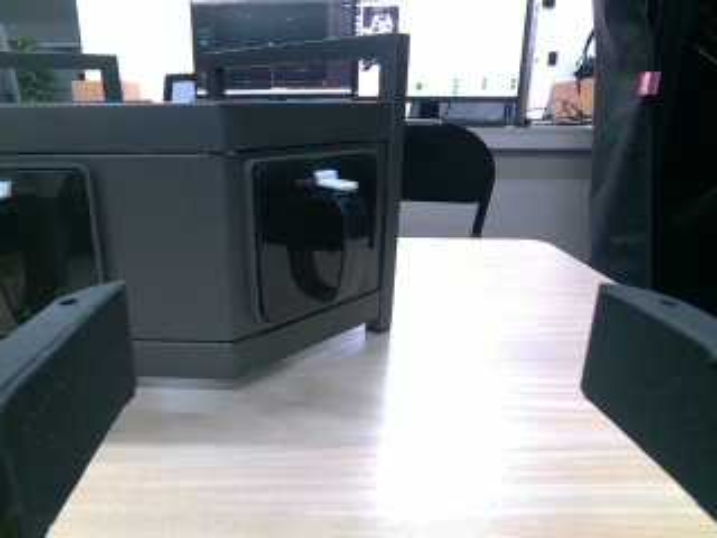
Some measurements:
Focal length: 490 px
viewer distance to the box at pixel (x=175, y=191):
16.9 cm.
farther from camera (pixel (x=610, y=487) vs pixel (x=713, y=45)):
Pixel (x=713, y=45).
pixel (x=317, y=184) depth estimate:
18.8 cm.
